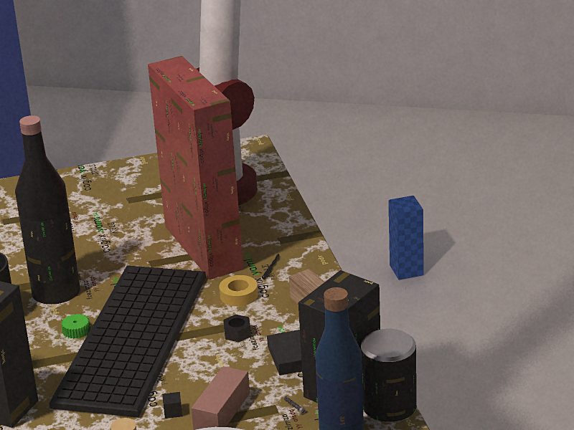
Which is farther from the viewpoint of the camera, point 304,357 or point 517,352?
point 517,352

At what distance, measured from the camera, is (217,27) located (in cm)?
247.8

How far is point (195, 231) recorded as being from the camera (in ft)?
7.944

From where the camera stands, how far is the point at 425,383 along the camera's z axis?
3576mm

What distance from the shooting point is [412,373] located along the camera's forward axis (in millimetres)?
2062

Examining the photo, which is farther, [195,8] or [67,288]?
[195,8]

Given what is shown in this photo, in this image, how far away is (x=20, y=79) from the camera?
384.8cm

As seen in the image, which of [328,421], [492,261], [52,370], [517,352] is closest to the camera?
[328,421]

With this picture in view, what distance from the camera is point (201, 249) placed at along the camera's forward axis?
241.5 centimetres

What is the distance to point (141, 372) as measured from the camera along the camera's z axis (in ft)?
7.189

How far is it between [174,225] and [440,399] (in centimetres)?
120.7

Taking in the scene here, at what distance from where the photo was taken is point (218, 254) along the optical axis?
7.898ft

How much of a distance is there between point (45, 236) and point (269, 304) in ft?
1.163

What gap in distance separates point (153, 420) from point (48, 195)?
0.395 metres

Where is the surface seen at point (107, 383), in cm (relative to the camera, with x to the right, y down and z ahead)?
(-25.3, 23.7, 217.3)

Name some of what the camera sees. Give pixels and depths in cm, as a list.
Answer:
- cube [172,405]: 211.4 cm
- keyboard [129,342]: 225.7 cm

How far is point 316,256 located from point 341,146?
84.77 inches

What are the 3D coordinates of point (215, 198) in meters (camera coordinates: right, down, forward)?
(-0.109, -0.025, 2.358)
